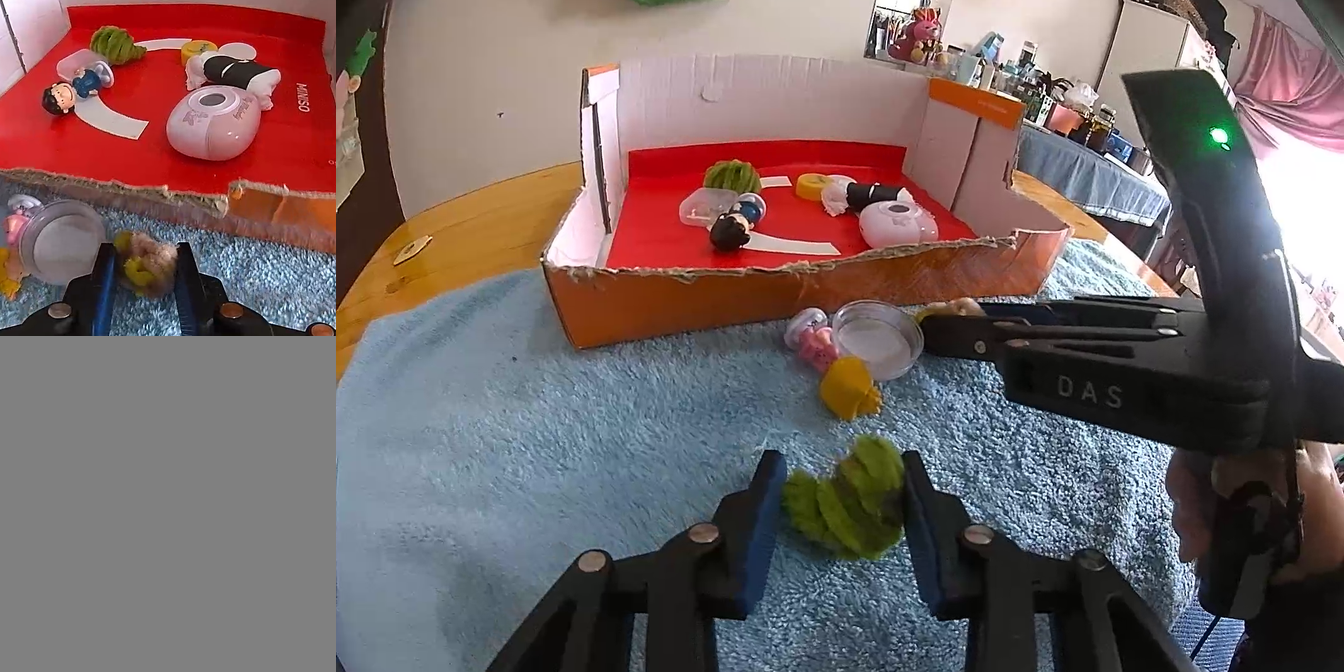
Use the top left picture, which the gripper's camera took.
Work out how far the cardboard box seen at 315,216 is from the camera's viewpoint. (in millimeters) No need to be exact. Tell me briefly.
About 86 mm from the camera.

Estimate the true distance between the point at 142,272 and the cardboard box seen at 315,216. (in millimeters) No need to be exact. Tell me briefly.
Around 63 mm, point to point.

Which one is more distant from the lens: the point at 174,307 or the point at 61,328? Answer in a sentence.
That's the point at 174,307.

